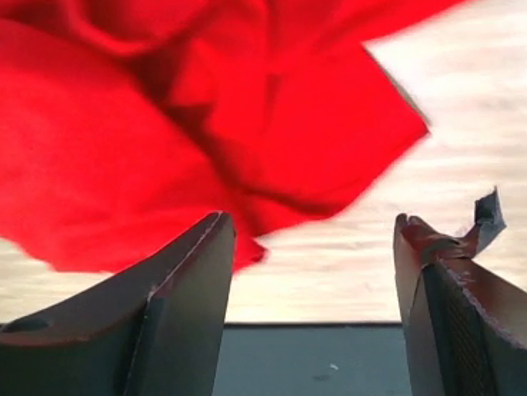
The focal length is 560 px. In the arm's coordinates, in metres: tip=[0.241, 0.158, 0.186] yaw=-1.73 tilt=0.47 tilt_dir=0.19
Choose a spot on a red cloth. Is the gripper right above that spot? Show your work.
Red cloth: pixel (124, 79)
Where the gripper would land: (371, 62)
Error right in the picture ≈ -0.117 m
Error up in the picture ≈ -0.001 m
Picture right, in the arm's axes = (cos(yaw), sin(yaw)) = (cos(-1.73), sin(-1.73)) = (-0.159, -0.987)
Picture up, in the arm's axes = (-sin(yaw), cos(yaw)) = (0.987, -0.159)
Move = error right * picture right + error up * picture up = -0.117 * (-0.159, -0.987) + (-0.001) * (0.987, -0.159) = (0.018, 0.116) m
Target = tip + move = (0.241, 0.158) + (0.018, 0.116) = (0.259, 0.274) m
Length of the move = sqrt(0.018^2 + 0.116^2) = 0.117 m
Lined up (within 0.02 m)? 0.117 >= 0.02, so no
